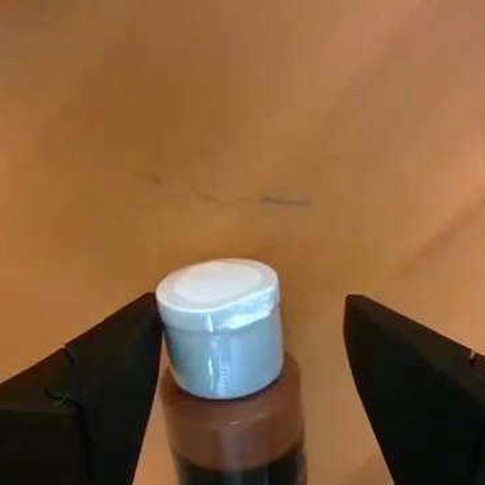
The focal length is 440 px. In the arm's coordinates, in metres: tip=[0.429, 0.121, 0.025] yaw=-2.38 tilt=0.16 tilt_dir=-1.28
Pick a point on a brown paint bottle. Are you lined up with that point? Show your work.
Brown paint bottle: pixel (225, 406)
Going straight down, the gripper lands at: (254, 322)
Gap right in the image ≈ -0.010 m
Gap up in the image ≈ -0.012 m
Image right, in the arm's axes = (cos(yaw), sin(yaw)) = (cos(-2.38), sin(-2.38)) = (-0.724, -0.690)
Image up, in the arm's axes = (-sin(yaw), cos(yaw)) = (0.690, -0.724)
Move = gap right × image right + gap up × image up = -0.010 × (-0.724, -0.690) + (-0.012) × (0.690, -0.724) = (-0.001, 0.016) m
Target = tip + move = (0.429, 0.121) + (-0.001, 0.016) = (0.428, 0.137) m
Distance to move = √((-0.001)² + 0.016²) = 0.016 m
Lined up (within 0.02 m)? 0.016 < 0.02, so yes
